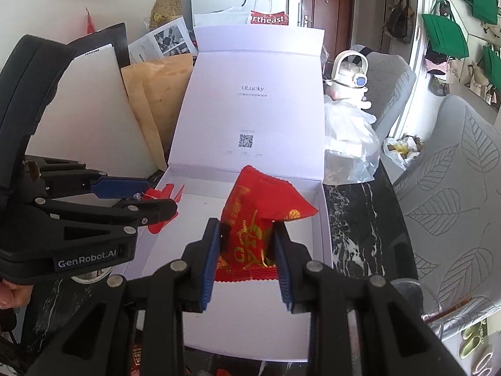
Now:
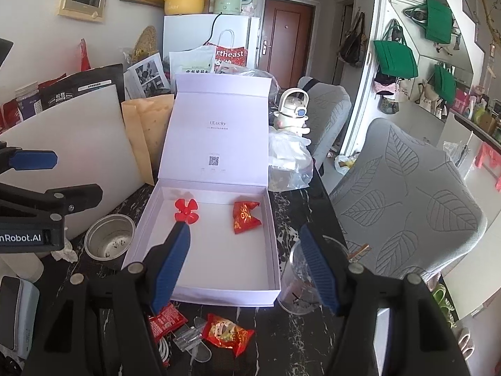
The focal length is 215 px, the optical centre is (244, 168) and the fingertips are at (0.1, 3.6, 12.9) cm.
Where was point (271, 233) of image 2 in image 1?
[325, 247]
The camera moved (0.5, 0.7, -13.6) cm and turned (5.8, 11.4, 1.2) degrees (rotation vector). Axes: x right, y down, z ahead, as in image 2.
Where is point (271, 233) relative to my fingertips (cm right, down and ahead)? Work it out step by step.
Same point in image 1: (325, 247)
Lens distortion: too large to triangulate
Depth ≈ 34.7 cm
Right of the camera ≈ 4.5 cm
Down from the camera ≈ 10.8 cm
Offset = (right, down, depth) − fingertips = (4.5, 10.8, 34.7) − (0.1, 3.6, 12.9) = (4.4, 7.2, 21.8) cm
Between the fingers? no
